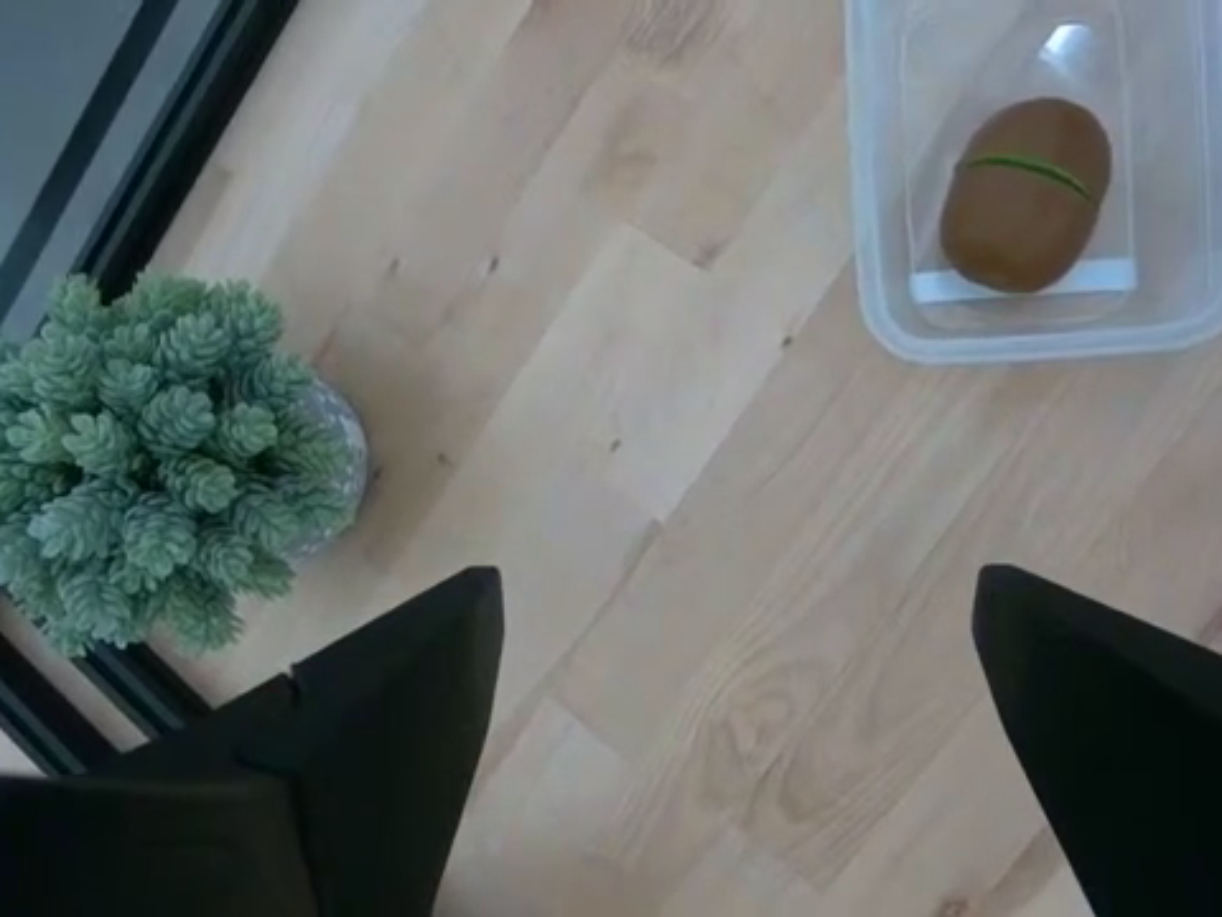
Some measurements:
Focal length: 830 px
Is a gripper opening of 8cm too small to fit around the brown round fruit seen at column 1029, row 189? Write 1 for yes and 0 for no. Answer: 0
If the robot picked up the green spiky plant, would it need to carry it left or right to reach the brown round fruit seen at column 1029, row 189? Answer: Right
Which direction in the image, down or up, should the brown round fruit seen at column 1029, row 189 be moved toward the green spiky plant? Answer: Down
